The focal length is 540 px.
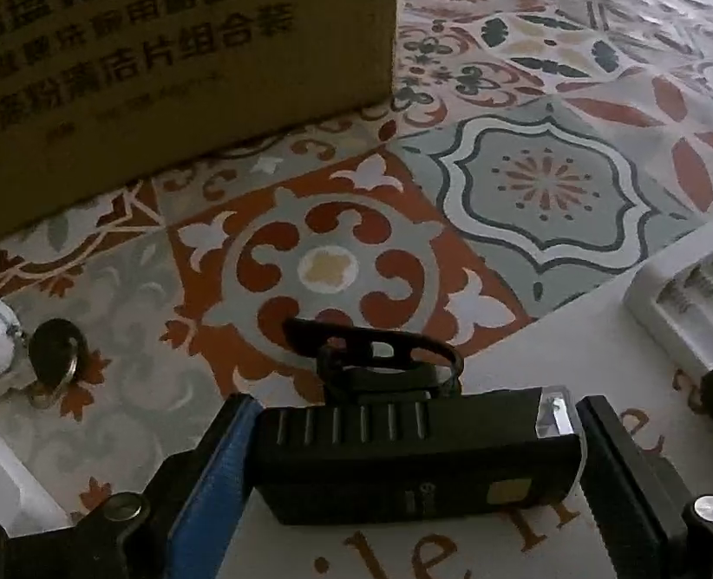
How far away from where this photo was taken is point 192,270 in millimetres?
177

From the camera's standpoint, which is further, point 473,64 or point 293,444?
point 473,64

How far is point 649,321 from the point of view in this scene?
14.7 cm

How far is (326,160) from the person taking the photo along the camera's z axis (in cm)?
21.0

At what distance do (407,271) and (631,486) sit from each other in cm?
10.5

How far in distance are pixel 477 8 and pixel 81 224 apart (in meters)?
0.268

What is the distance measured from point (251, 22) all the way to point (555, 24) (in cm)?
21.1

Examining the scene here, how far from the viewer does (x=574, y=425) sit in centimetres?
10.2

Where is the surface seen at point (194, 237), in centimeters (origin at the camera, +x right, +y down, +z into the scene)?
(-5.9, -1.8, 18.6)

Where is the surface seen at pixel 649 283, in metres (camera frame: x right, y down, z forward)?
(0.089, -0.001, 0.146)

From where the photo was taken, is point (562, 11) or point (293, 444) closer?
point (293, 444)

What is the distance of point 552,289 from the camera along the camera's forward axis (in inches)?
6.39

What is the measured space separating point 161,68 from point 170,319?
3.57 inches

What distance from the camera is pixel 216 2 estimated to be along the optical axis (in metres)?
0.164

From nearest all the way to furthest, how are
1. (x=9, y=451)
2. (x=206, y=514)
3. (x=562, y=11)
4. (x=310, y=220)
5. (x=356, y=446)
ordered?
(x=206, y=514) < (x=356, y=446) < (x=9, y=451) < (x=310, y=220) < (x=562, y=11)

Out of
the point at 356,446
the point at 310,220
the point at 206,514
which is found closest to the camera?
the point at 206,514

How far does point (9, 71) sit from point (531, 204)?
0.197 metres

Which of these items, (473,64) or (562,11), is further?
(562,11)

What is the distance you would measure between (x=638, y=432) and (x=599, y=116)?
158mm

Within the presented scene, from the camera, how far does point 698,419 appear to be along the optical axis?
12.8 centimetres

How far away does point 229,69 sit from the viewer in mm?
187

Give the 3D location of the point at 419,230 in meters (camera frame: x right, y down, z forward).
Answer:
(0.021, -0.020, 0.182)

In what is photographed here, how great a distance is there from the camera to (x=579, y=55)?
26.3 cm
